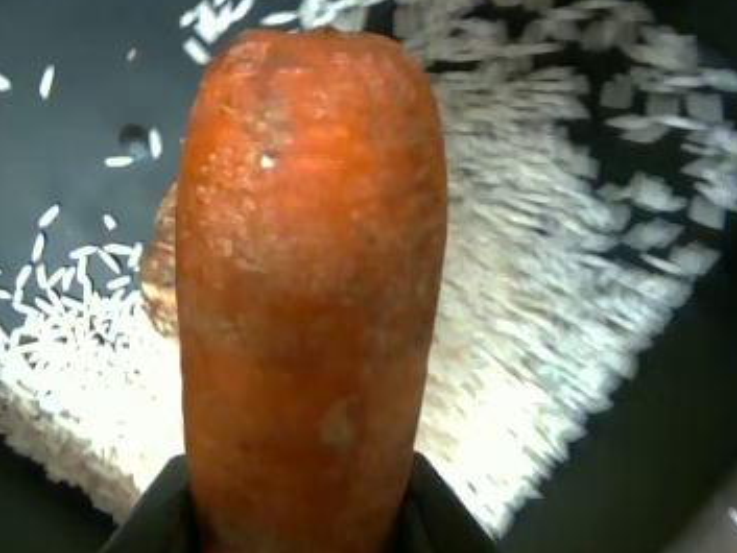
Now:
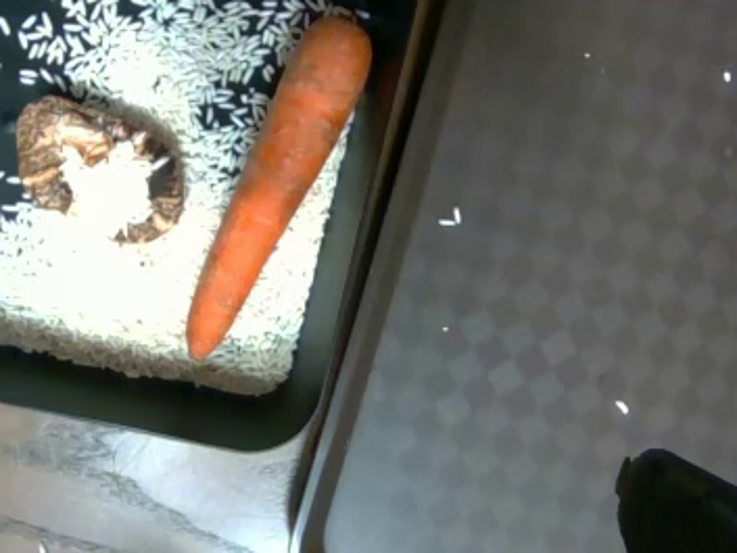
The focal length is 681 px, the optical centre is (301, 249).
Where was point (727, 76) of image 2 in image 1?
out of view
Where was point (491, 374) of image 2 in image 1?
out of view
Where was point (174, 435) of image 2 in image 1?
out of view
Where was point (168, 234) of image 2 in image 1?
hidden
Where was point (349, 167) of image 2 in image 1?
[633, 394]
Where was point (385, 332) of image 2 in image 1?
out of view
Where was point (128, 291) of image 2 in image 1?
hidden
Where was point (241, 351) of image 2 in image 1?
out of view
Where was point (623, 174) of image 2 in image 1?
out of view
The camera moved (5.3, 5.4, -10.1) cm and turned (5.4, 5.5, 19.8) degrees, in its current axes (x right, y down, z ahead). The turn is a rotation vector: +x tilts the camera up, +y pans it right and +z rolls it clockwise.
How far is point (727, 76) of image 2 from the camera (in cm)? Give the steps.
Same point in image 1: out of view, so can't triangulate
Estimated depth ~ 27.2 cm
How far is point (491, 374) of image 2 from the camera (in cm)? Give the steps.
Same point in image 1: out of view, so can't triangulate
Estimated depth ~ 27.7 cm
